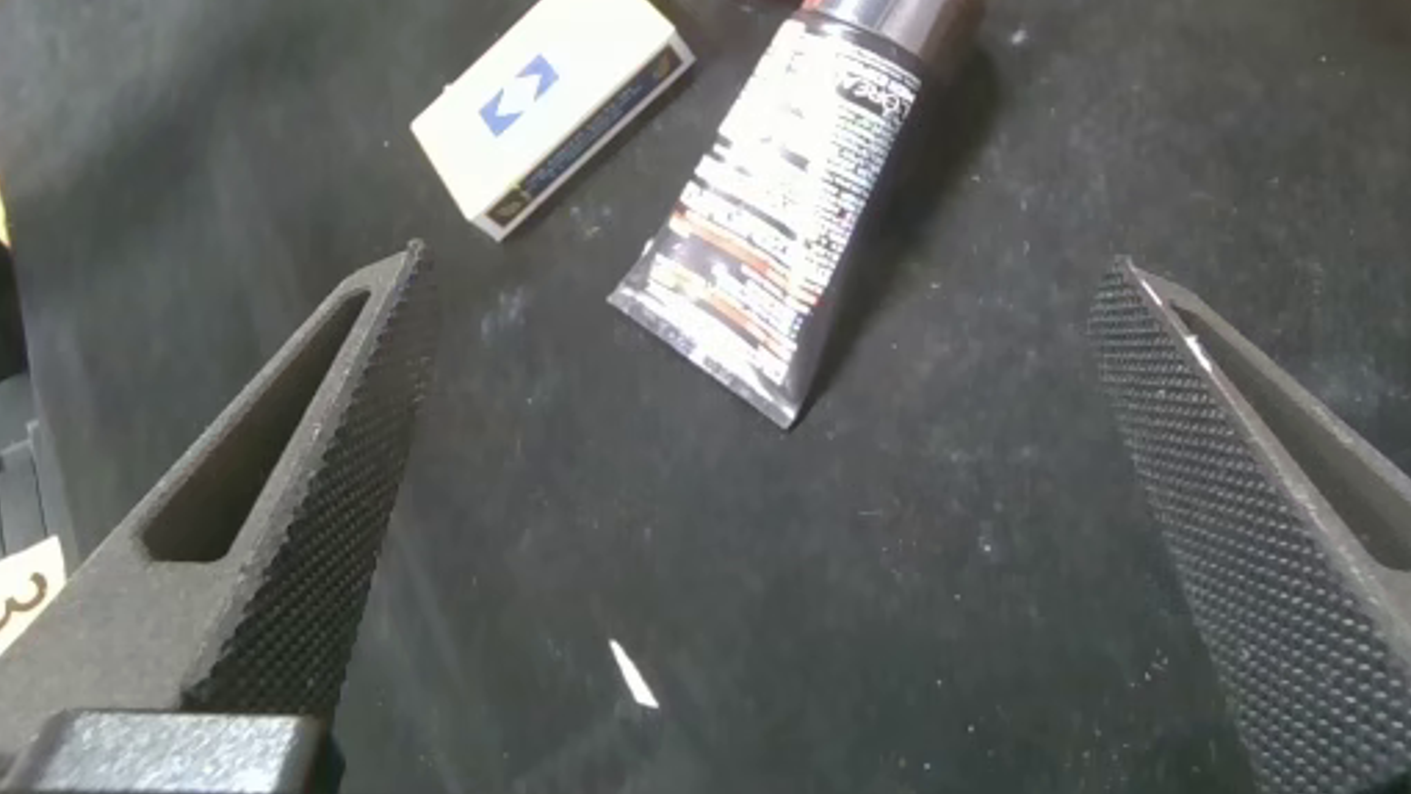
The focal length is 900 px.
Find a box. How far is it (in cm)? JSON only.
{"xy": [587, 56], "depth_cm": 31.6}
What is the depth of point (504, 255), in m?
0.322
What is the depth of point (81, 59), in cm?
53.6
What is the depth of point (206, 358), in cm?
37.8
